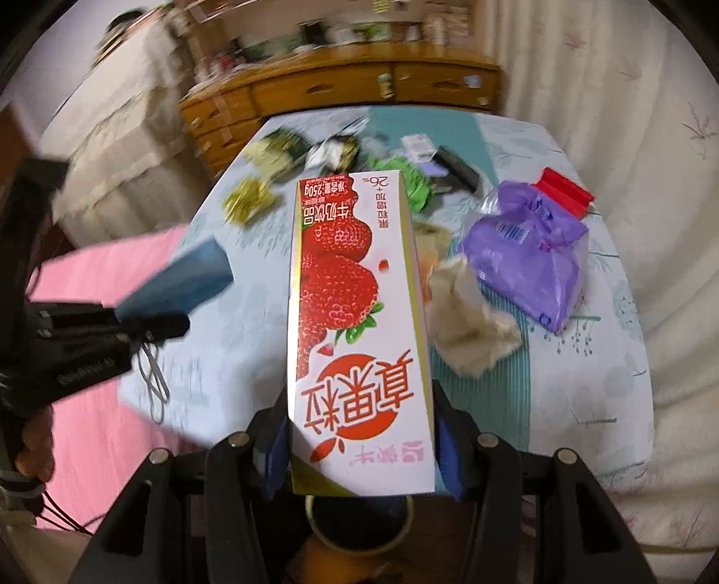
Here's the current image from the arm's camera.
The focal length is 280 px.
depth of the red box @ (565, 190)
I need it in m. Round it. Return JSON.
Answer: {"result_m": 0.32}
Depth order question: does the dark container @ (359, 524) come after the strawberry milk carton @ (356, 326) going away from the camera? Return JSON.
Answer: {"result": true}
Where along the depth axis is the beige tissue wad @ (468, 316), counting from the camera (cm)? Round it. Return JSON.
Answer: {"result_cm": 21}
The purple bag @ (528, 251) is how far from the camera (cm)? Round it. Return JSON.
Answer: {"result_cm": 25}
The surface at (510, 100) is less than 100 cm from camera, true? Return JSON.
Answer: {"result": true}
